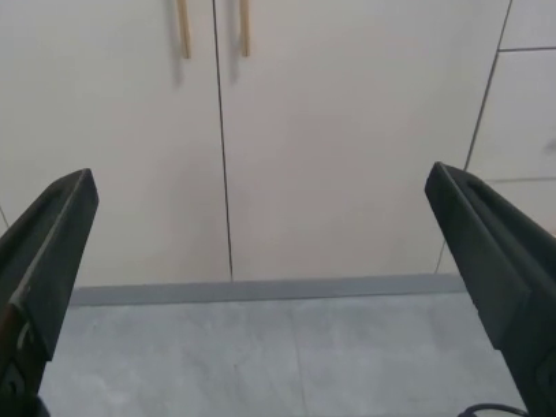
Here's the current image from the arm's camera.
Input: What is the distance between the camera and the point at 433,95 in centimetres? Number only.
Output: 70.1
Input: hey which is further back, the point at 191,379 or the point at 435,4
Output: point at 191,379
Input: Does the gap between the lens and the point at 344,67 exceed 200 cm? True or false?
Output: False.
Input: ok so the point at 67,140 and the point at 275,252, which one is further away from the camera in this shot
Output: point at 275,252
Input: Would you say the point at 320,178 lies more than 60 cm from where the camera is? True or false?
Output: True.
